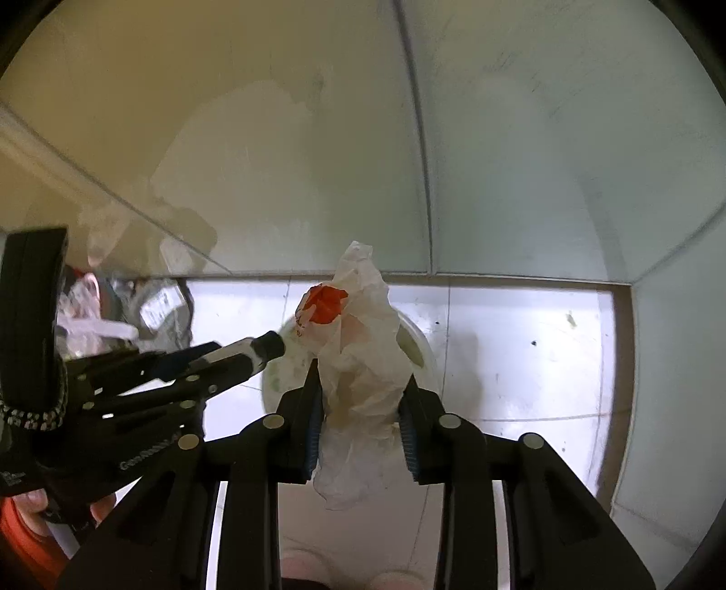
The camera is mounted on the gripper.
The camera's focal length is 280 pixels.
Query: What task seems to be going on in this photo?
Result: A gripper is picking up a used tissue, seemingly to throw it away.
Query: The wall panels at column 522, row 159 — depth, in m? Roughly is fine.
Result: 0.13
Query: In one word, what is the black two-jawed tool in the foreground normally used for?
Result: Gripping
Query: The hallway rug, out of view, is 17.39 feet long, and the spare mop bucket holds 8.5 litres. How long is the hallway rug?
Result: 17.39 feet
Query: Let me know the depth of the spot at column 186, row 117. Answer in m. Roughly is fine.
Result: 0.12
Query: Which has the lower depth value, the spot at column 312, row 214 or the spot at column 532, row 152?
Result: spot at column 532, row 152
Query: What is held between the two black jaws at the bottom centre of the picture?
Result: Crumpled white tissue
